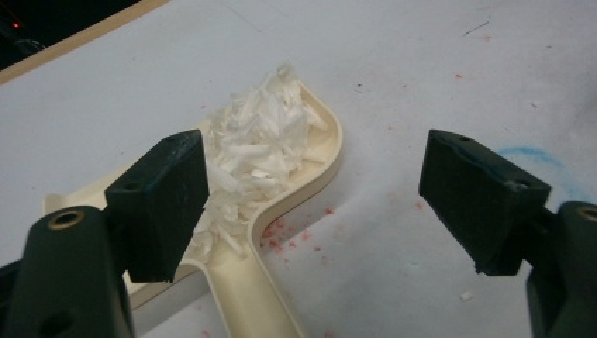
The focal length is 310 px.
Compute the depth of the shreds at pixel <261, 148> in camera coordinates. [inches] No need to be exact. 6 in
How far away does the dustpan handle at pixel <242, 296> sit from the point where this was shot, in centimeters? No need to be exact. 15 cm
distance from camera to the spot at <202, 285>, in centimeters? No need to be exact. 15 cm
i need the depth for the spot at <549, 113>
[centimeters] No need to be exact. 17 cm
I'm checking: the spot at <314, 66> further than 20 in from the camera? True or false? false
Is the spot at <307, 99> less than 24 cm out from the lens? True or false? true
